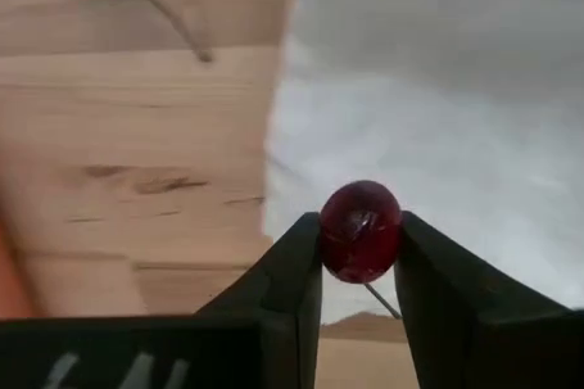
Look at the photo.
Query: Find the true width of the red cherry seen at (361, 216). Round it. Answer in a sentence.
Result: The true width of the red cherry seen at (361, 216) is 2 cm.
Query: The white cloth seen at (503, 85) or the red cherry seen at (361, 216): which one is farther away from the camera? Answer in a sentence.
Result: Comparing the red cherry seen at (361, 216) and the white cloth seen at (503, 85), the more distant object is the white cloth.
